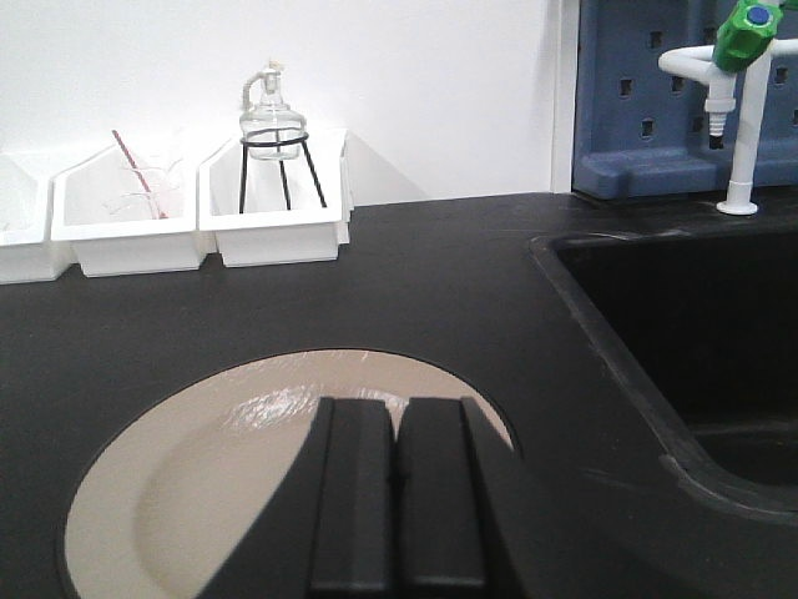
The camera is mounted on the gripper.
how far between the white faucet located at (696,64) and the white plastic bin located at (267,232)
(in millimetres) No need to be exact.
roughly 457 mm
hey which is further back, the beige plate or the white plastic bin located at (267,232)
the white plastic bin
